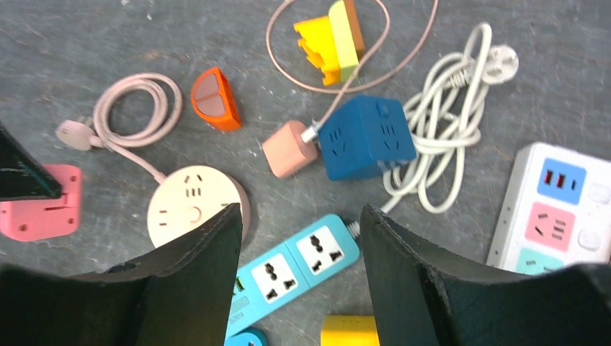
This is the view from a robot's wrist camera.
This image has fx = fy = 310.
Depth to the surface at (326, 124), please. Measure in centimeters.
28.7 cm
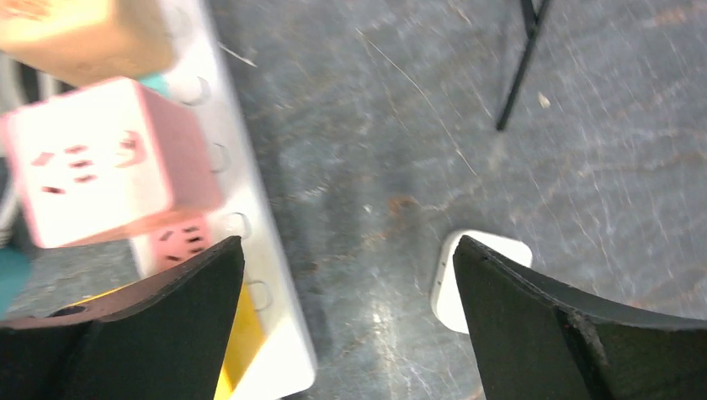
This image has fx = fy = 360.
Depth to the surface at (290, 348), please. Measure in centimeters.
20.8 cm
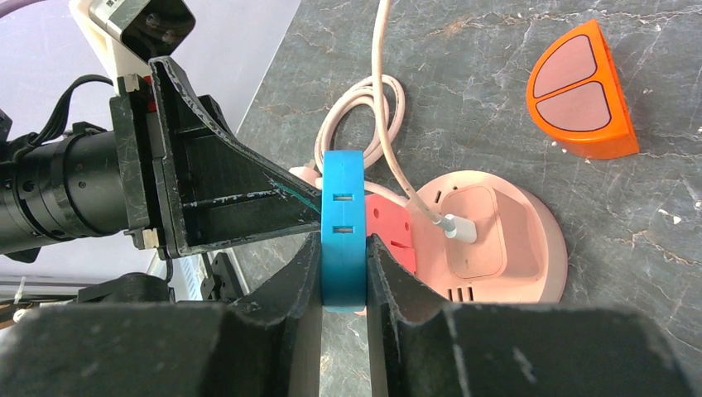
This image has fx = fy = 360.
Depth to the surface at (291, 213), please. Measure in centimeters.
18.8 cm
